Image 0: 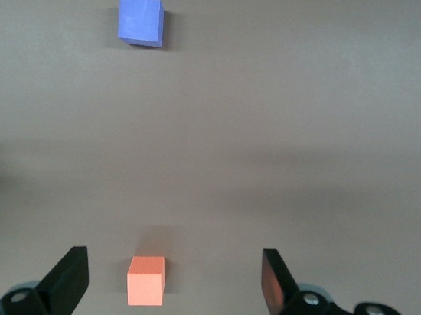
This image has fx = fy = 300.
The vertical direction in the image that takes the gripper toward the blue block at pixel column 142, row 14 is up.
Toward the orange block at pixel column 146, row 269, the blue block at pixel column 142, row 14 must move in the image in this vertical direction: down.
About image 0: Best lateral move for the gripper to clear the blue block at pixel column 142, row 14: right.
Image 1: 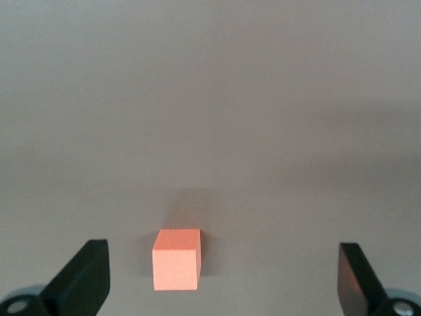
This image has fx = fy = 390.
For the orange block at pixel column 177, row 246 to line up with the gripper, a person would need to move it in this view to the right.
